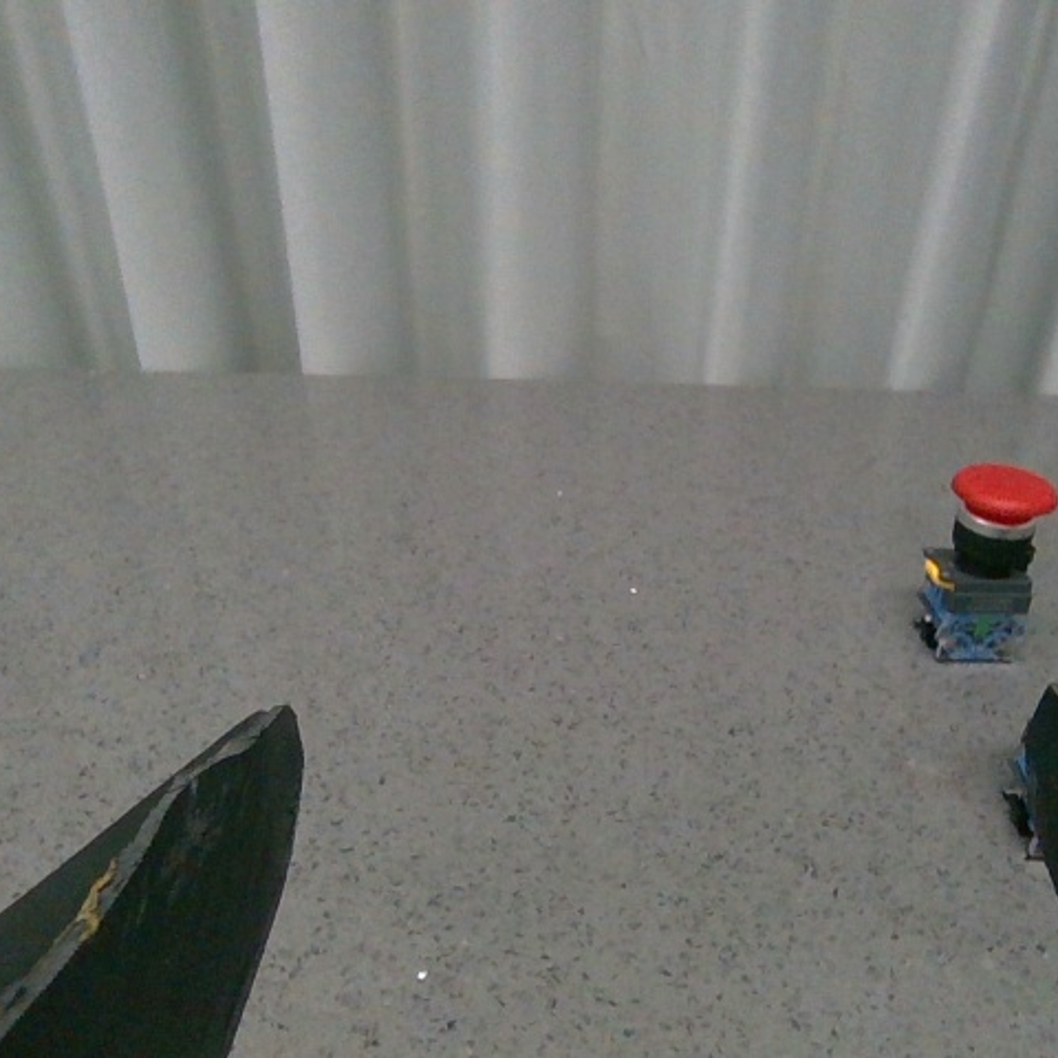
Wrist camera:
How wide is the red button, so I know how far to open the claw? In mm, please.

~36 mm

